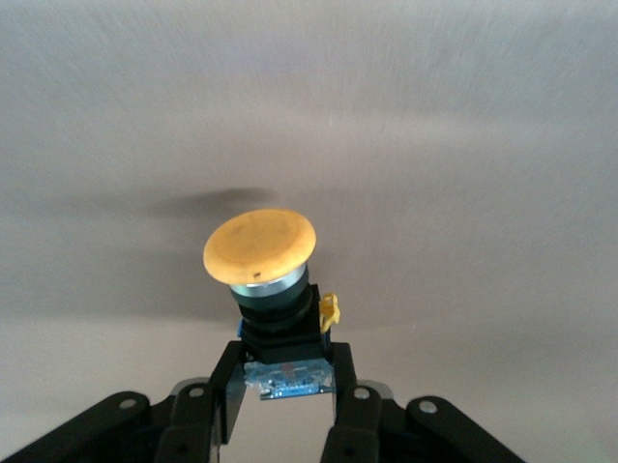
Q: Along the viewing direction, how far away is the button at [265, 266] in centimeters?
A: I'd estimate 11.2 cm.
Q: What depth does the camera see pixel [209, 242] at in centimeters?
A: Its depth is about 12.5 cm.
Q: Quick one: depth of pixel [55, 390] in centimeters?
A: 22.3 cm from the camera.
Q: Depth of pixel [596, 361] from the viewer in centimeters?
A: It's about 22.3 cm away.
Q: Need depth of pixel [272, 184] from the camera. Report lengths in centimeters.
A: It's about 16.5 cm away.
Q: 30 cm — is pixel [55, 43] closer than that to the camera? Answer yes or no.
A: Yes.
